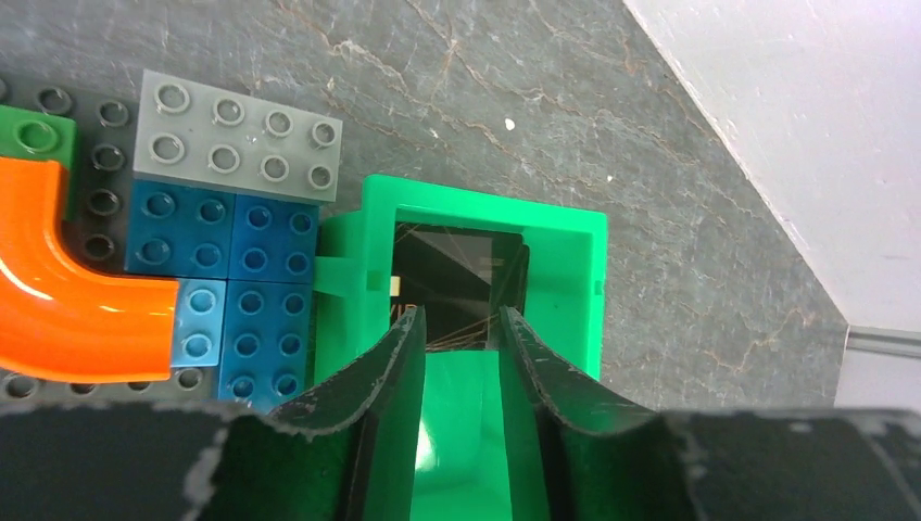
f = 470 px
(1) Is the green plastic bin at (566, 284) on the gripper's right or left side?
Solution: Right.
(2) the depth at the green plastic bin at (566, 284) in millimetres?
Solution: Approx. 226 millimetres.
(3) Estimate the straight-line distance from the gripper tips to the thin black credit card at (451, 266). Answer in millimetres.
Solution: Approx. 73 millimetres.
